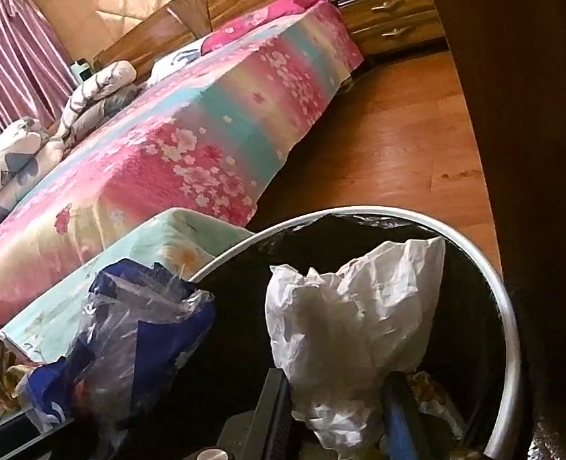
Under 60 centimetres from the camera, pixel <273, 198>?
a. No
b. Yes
a.
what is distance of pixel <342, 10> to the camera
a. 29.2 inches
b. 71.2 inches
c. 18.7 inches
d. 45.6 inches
b.
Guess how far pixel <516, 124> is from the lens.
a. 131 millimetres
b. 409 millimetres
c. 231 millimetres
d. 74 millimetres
c.
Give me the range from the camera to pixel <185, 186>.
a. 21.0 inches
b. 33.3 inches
b.
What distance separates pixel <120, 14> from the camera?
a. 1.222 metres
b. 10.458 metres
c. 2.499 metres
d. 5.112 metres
c.
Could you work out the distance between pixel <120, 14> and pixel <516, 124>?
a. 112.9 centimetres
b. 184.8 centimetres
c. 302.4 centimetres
c.
